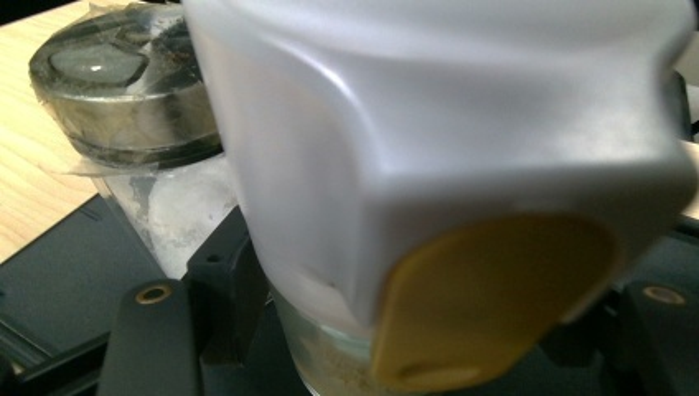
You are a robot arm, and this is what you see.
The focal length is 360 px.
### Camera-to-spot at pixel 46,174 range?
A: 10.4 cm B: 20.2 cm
B

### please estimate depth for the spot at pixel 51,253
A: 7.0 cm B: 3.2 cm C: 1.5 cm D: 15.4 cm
D

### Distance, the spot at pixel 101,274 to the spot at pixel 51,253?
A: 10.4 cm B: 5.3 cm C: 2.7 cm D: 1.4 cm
C

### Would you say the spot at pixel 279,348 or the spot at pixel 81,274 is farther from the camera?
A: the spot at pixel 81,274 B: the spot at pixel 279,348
A

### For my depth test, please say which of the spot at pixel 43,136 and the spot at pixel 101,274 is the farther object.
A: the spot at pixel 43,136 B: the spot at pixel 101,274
A

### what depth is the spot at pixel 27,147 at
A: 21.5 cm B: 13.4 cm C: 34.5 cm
A

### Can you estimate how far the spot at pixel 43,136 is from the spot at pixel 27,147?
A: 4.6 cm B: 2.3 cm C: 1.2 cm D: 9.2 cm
C

